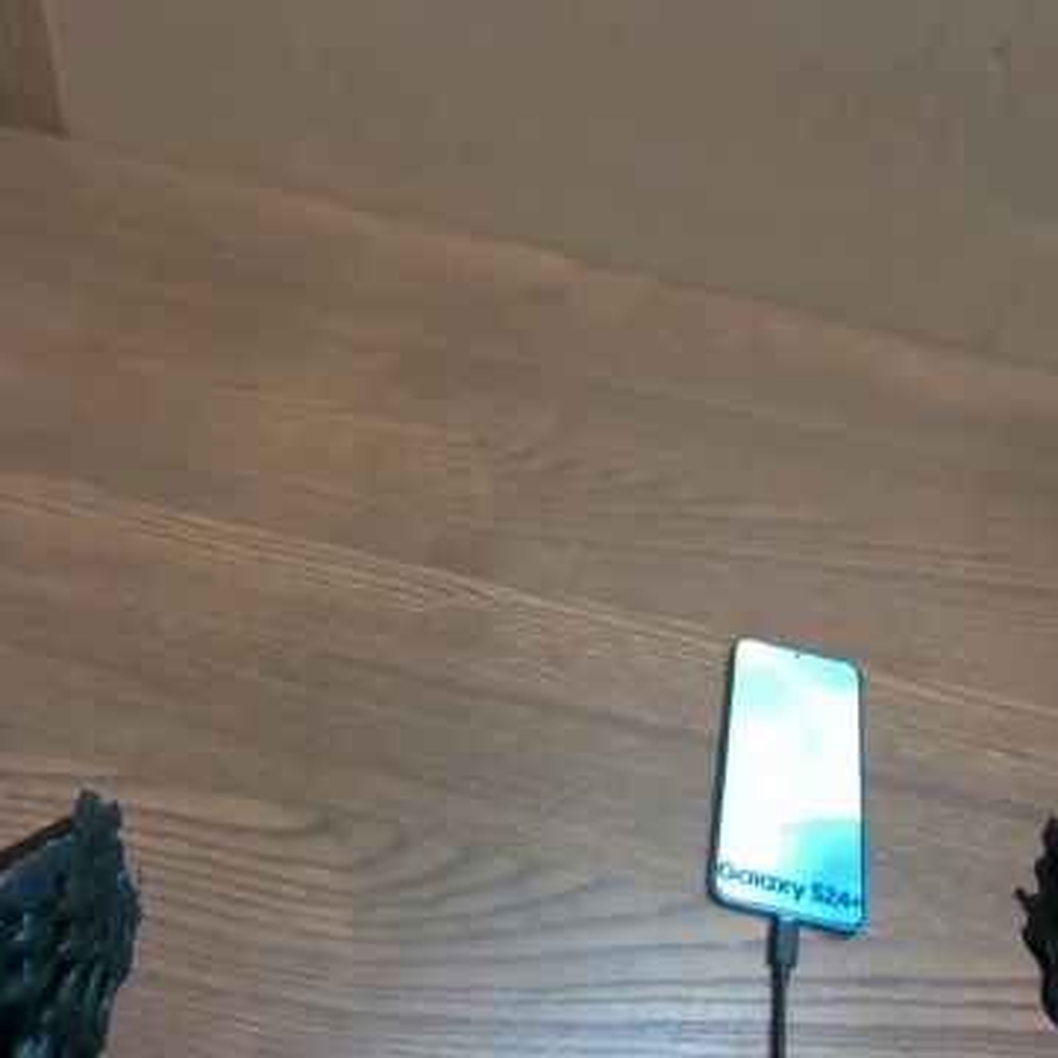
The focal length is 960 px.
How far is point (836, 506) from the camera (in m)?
0.656
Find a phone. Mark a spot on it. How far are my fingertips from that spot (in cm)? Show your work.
Where the fingertips would meet: pixel (580, 869), depth ≈ 9.5 cm
Phone: pixel (786, 827), depth ≈ 47.4 cm
Ahead = object depth − fingertip depth = 47.4 − 9.5 = 37.9 cm
Right of the fingertips ≈ 9.8 cm
Down from the fingertips ≈ 11.3 cm
Distance = √(ahead² + right² + down²) = √(37.9² + 9.8² + 11.3²) = 40.7 cm
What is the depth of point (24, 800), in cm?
42.3
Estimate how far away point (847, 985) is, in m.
0.432
